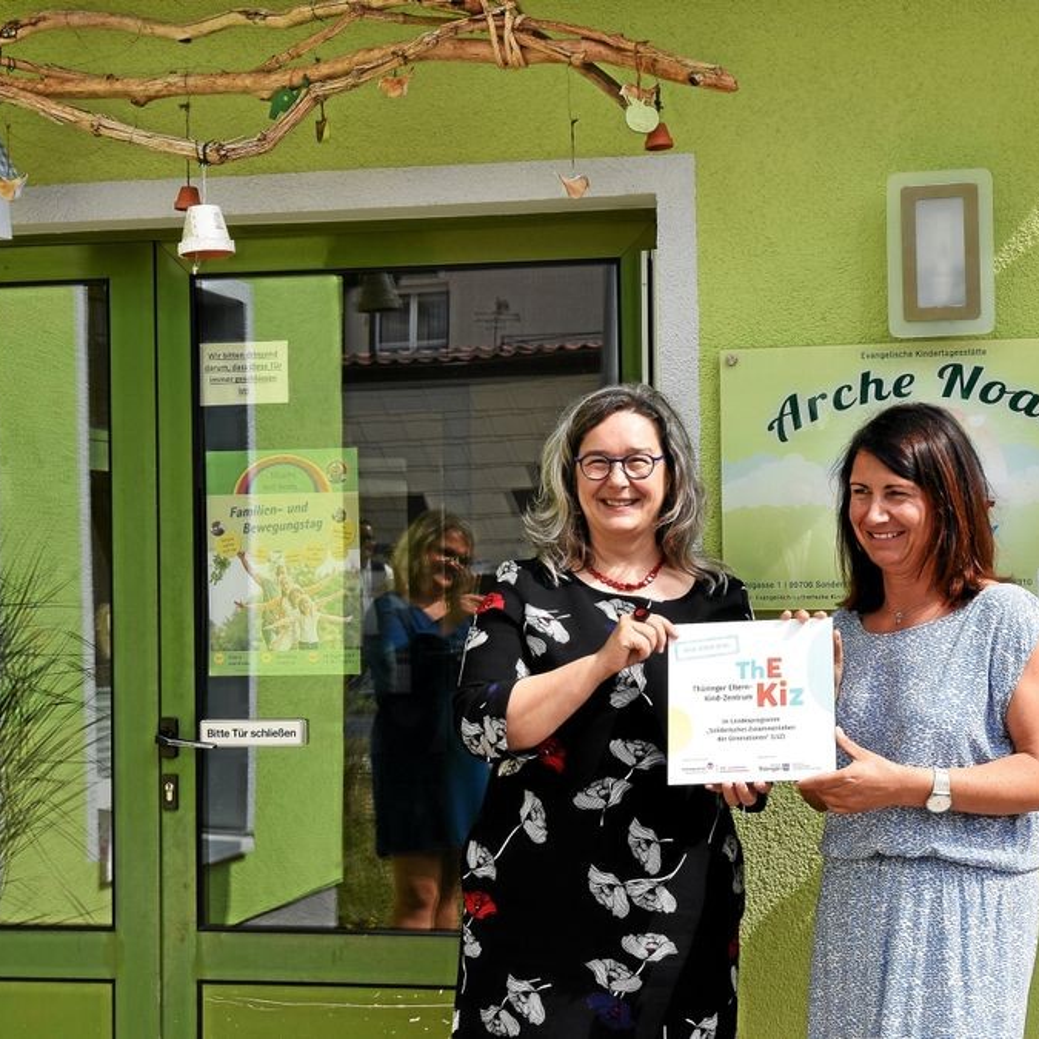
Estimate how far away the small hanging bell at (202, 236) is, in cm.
368.0
